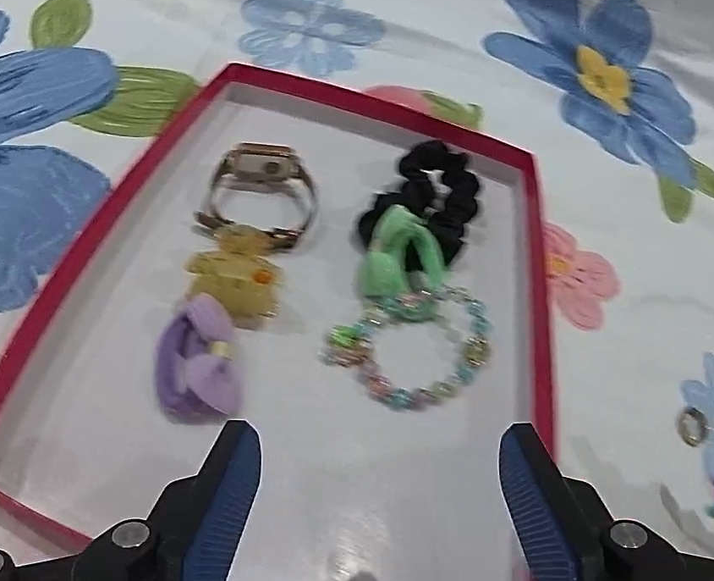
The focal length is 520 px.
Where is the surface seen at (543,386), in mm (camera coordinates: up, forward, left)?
(-42, 218, -82)

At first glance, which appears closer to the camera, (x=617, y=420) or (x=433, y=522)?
(x=433, y=522)

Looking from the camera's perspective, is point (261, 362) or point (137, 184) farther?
point (137, 184)

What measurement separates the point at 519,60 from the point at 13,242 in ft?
1.40

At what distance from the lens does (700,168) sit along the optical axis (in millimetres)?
471

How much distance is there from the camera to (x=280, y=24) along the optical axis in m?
0.36

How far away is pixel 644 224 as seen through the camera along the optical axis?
35.7 cm

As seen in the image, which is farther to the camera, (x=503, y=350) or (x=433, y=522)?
(x=503, y=350)

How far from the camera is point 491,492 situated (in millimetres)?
202

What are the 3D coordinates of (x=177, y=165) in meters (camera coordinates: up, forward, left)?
(0.068, 0.266, 0.098)

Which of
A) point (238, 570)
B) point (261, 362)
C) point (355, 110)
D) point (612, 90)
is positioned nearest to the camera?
point (238, 570)

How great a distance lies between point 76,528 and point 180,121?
21.2 centimetres

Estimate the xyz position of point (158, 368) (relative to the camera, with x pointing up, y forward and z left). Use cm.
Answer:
(-3.1, 19.5, 7.9)

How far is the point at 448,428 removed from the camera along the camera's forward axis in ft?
0.71

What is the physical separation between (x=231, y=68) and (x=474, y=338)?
0.753 feet

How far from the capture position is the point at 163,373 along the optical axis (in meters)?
0.19

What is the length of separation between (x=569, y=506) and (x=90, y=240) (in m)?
0.21

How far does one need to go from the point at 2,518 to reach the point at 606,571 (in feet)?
0.62

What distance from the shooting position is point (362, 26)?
1.243 feet

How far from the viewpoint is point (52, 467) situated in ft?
0.53

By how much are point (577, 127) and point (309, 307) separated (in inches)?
11.99

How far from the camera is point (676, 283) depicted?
331 millimetres

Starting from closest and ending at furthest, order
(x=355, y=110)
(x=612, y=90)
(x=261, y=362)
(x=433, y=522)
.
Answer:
(x=433, y=522), (x=261, y=362), (x=355, y=110), (x=612, y=90)
